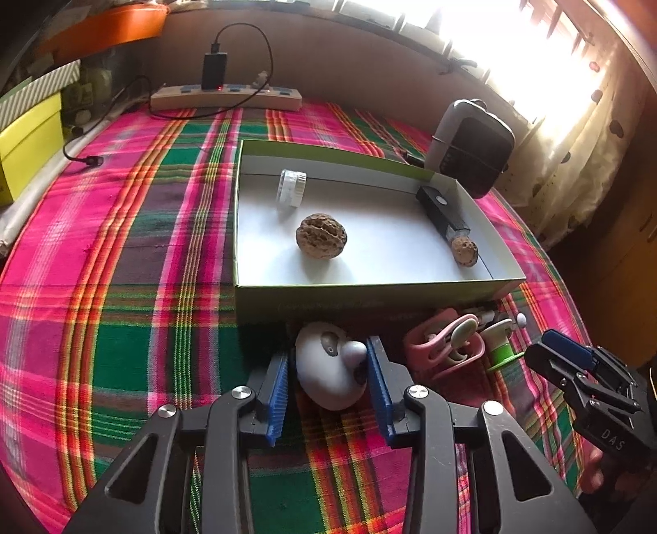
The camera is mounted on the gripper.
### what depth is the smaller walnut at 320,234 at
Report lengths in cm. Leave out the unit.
14.6

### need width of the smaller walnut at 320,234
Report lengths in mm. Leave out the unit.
30

